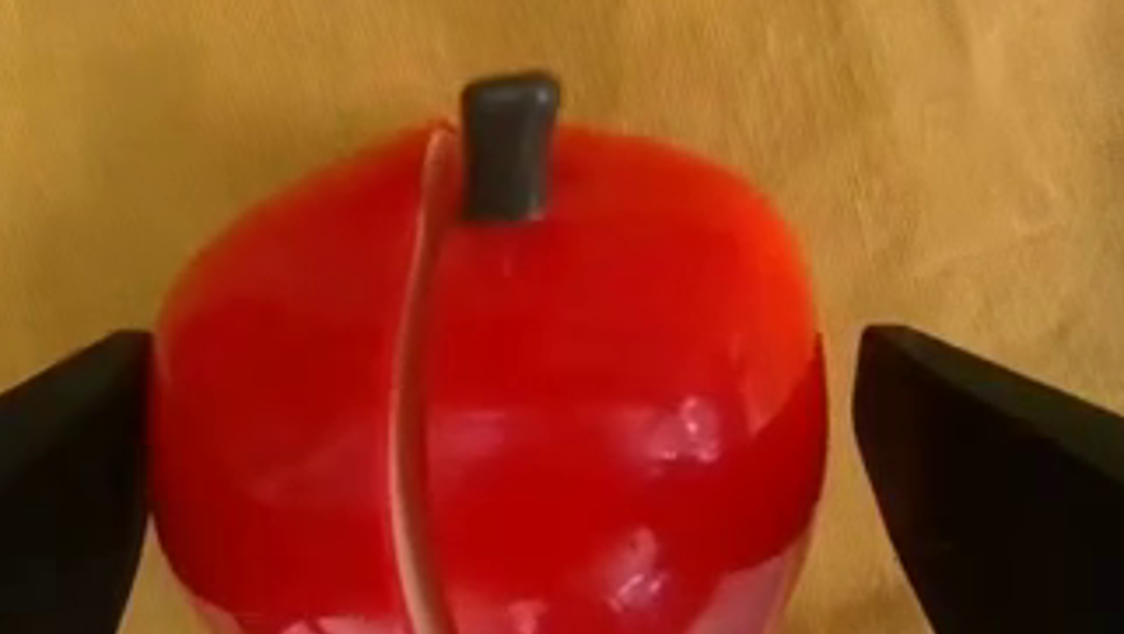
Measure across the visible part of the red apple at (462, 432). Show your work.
Real size ≈ 5.4 cm
Edge pixels: (156, 351), (805, 524)
Apparent size = √((805 - 156)² + (524 - 351)²) = 672 px
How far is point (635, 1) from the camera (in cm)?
11.5
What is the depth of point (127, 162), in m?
0.13
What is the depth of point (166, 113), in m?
0.13
